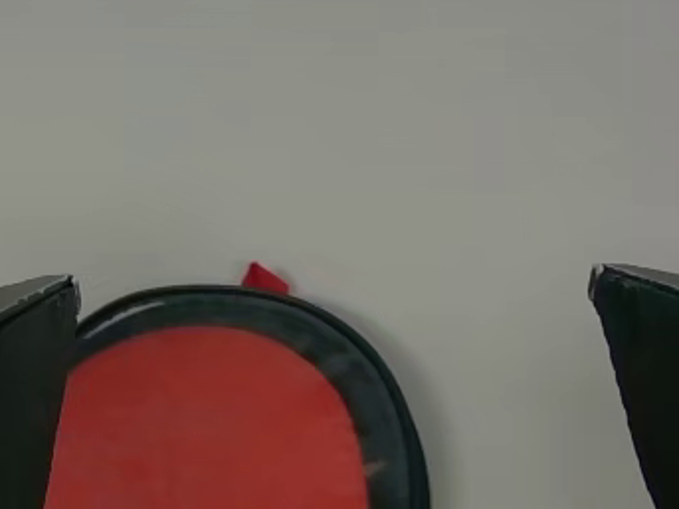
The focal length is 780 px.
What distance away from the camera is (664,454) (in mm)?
92

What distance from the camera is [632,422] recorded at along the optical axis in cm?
10.0

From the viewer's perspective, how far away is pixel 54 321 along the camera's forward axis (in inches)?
3.57

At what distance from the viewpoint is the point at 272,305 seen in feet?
1.048

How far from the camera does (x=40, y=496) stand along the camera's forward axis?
3.36 inches

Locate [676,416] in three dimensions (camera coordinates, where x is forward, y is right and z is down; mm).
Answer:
(90, 36, 17)

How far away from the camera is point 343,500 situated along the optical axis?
0.271 meters

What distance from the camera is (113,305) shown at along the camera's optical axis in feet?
1.079

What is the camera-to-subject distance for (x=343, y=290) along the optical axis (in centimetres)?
33.3

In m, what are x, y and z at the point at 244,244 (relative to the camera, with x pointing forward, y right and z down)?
(0.353, -0.044, -0.005)

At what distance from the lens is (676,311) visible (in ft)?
0.293

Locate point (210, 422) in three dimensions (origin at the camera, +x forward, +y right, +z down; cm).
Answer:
(29.4, -4.9, 6.3)

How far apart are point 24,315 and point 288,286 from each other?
0.258 metres
